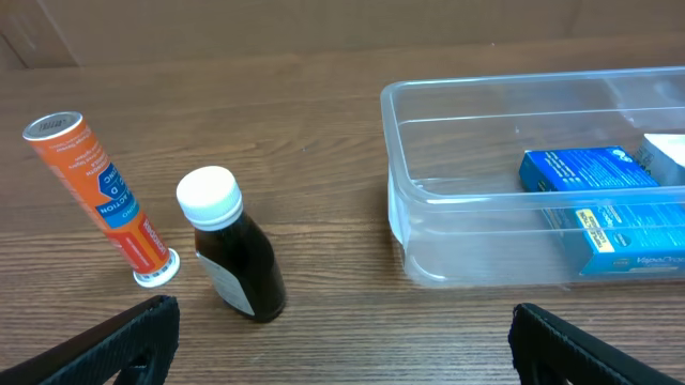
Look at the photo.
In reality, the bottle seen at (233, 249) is 37 mm wide.
